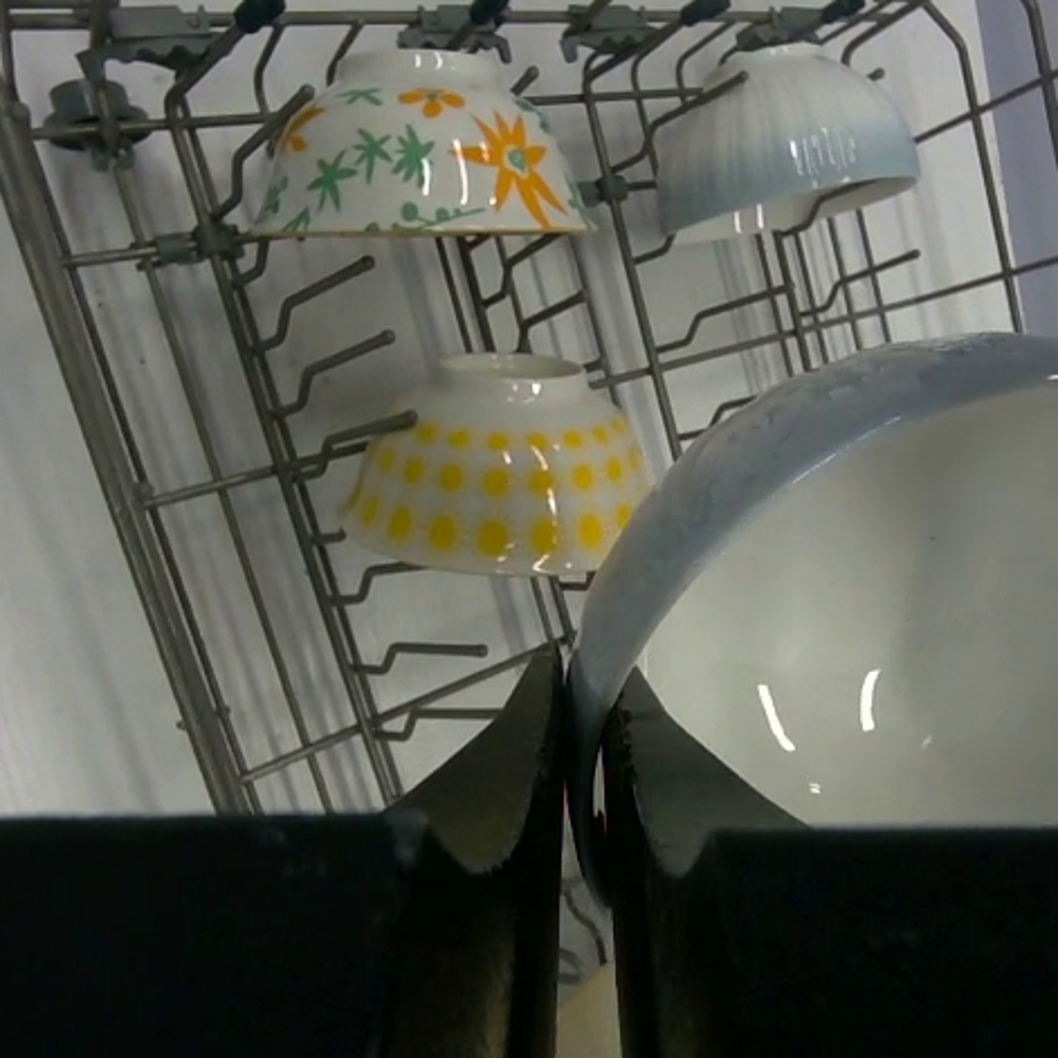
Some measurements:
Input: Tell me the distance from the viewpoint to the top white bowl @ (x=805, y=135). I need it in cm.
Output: 35.3 cm
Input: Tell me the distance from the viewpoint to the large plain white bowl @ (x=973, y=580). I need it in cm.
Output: 16.9 cm
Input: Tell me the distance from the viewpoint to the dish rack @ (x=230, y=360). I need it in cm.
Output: 35.8 cm
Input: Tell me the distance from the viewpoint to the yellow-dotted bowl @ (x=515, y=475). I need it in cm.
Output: 28.0 cm
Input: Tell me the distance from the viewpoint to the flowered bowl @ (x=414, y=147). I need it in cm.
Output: 26.2 cm
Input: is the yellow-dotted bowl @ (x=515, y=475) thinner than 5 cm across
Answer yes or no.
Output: no
